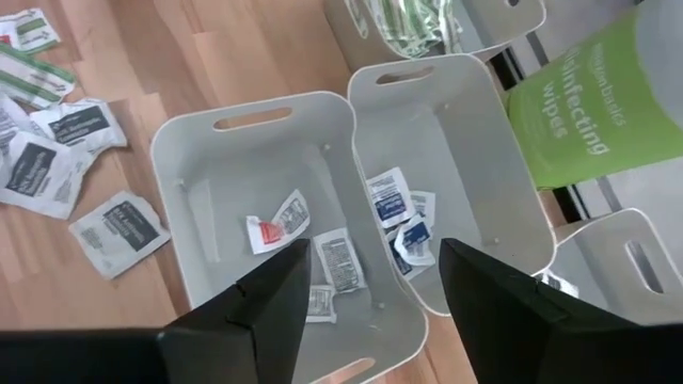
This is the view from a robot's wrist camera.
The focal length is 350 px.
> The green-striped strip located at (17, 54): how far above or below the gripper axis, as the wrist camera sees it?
Up 6.2 cm
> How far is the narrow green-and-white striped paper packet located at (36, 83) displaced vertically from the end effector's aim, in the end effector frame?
Up 4.1 cm
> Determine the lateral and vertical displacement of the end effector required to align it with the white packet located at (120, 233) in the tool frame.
Left 18.1 cm; down 6.3 cm
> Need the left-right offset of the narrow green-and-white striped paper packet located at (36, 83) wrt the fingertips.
Left 24.7 cm
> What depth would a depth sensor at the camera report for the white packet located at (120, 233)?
About 25.6 cm
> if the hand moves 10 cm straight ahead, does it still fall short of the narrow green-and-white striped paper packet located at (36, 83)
Yes
